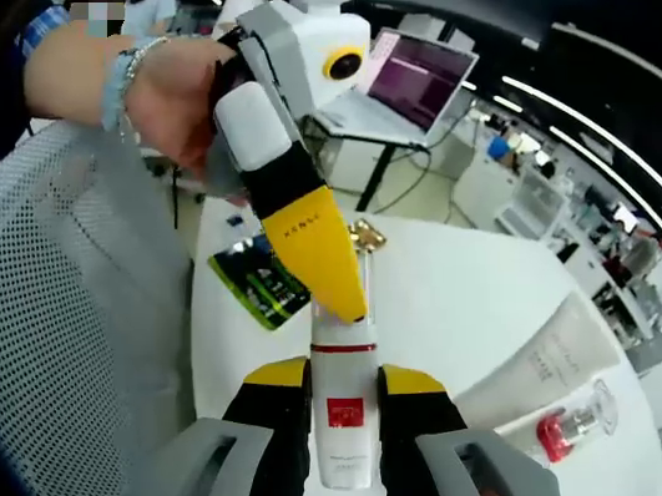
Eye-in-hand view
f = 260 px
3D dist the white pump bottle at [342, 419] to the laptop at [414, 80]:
26.0in
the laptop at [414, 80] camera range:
20.3in
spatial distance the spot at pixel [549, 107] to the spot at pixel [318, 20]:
208.7in
